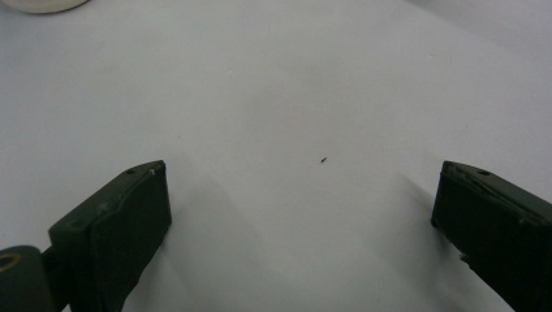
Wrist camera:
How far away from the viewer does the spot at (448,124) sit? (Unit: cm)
Roughly 11.5cm.
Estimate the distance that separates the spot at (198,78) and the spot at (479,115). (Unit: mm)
Roughly 121mm.
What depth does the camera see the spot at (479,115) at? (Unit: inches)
Roughly 4.6in.
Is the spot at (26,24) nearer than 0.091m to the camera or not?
No.
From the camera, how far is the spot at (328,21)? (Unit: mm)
Roughly 143mm.
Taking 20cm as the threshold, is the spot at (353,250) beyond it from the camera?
No.
